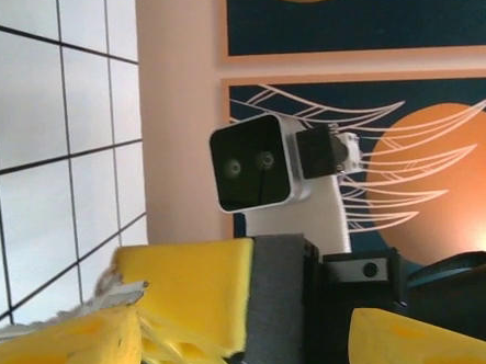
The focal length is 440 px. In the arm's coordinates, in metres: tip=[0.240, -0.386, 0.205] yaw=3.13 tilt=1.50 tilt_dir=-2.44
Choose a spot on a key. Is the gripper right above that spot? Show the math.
Key: at (117, 289)
Spot straight below the gripper: left of the image
Error right in the image ≈ 0.018 m
Error up in the image ≈ 0.008 m
Image right, in the arm's axes = (cos(yaw), sin(yaw)) = (cos(3.13), sin(3.13)) = (-1.000, 0.012)
Image up, in the arm's axes = (-sin(yaw), cos(yaw)) = (-0.012, -1.000)
Move = error right × image right + error up × image up = 0.018 × (-1.000, 0.012) + 0.008 × (-0.012, -1.000) = (-0.018, -0.008) m
New position = tip + move = (0.240, -0.386) + (-0.018, -0.008) = (0.222, -0.394) m
Distance to move = √((-0.018)² + (-0.008)²) = 0.01970 m
Lined up (within 0.02 m)? 0.01970 < 0.02, so yes
